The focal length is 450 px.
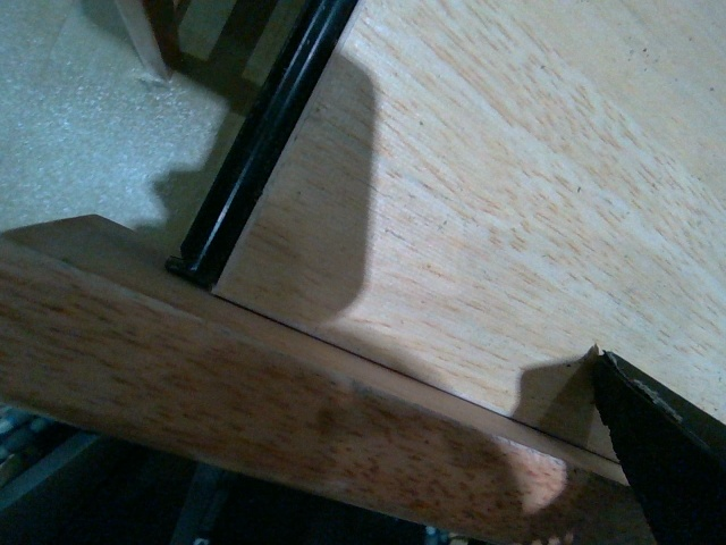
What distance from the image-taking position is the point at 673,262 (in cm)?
10.9

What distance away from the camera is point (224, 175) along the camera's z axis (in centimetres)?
7.3

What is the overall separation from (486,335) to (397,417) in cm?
3.1

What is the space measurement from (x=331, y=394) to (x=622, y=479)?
2.70 inches

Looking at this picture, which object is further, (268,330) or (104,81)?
(104,81)

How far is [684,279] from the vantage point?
11.1 cm

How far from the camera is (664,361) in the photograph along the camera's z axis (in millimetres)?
111

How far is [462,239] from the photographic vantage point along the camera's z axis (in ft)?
0.289

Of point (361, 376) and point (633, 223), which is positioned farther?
point (633, 223)

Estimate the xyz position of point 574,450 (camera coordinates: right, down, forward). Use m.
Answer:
(0.046, 0.037, 0.097)

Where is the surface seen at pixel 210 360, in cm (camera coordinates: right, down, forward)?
(-2.0, 1.1, 6.1)

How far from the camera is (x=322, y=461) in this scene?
0.067 metres

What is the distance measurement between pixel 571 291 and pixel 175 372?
0.081m

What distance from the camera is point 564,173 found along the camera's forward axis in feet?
0.312

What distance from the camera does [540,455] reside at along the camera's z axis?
0.080 meters

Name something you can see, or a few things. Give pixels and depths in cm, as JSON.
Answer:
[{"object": "black slide rail", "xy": [267, 126], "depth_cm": 7.2}]
